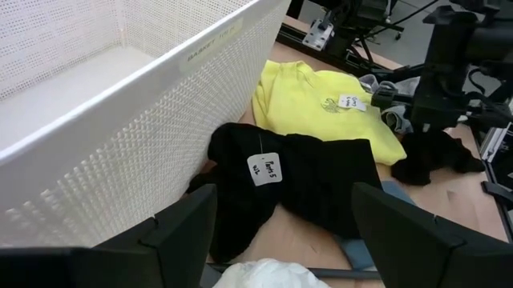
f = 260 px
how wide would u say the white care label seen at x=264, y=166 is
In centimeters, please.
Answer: about 3.5 cm
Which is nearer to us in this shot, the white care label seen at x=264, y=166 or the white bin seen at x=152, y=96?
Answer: the white bin
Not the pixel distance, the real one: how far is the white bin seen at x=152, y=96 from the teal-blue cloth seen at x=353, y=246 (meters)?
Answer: about 0.294 m
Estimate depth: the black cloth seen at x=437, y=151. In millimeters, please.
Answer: about 446 mm
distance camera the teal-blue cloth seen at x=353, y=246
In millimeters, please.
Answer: about 317 mm
